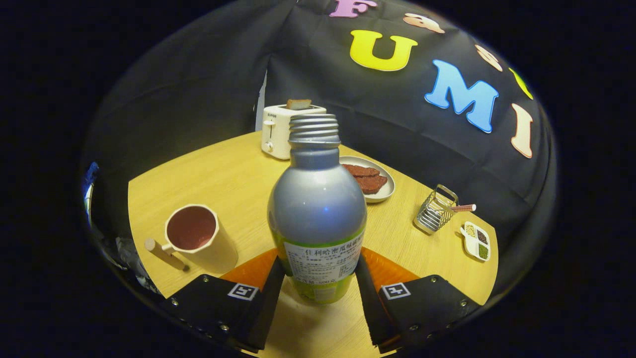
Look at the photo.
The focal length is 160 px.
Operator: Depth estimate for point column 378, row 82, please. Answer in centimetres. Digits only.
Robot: 50.9
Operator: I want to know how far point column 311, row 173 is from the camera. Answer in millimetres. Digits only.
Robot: 83
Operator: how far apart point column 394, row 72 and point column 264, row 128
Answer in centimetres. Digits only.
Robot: 56.7
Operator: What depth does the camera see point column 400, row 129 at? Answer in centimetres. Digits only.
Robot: 55.6
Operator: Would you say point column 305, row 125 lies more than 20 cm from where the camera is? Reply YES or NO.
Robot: NO.
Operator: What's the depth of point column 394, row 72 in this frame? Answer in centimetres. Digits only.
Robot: 44.5
